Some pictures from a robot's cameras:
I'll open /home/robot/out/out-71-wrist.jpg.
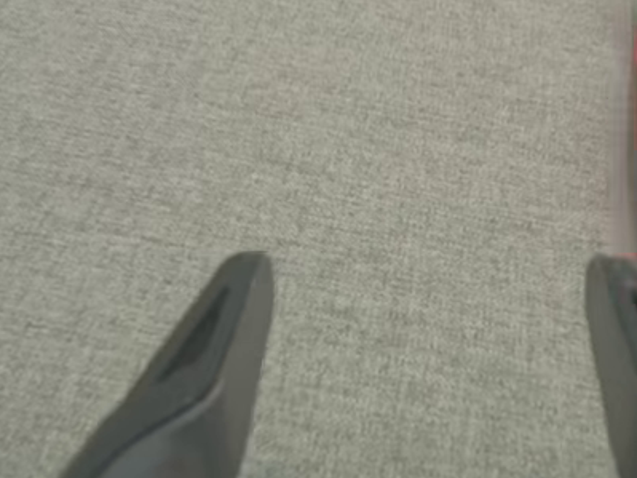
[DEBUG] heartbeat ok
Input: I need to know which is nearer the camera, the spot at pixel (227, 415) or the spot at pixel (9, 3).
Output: The spot at pixel (227, 415)
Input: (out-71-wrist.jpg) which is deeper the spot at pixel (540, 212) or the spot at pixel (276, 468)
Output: The spot at pixel (540, 212)
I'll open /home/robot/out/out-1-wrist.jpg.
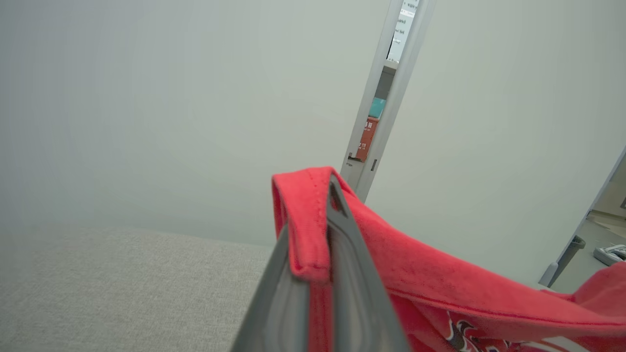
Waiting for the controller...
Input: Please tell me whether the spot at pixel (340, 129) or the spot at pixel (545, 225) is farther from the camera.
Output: The spot at pixel (545, 225)
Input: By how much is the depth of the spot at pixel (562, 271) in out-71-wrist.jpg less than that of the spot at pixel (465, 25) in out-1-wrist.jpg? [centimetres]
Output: 40.5 cm
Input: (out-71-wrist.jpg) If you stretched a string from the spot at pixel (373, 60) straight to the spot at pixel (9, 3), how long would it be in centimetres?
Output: 10.0 cm
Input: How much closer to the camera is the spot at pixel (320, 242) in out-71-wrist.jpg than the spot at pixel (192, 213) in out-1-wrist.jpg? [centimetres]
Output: 47.0 cm
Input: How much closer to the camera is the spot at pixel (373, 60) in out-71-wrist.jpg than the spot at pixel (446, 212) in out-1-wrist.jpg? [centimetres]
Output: 53.9 cm
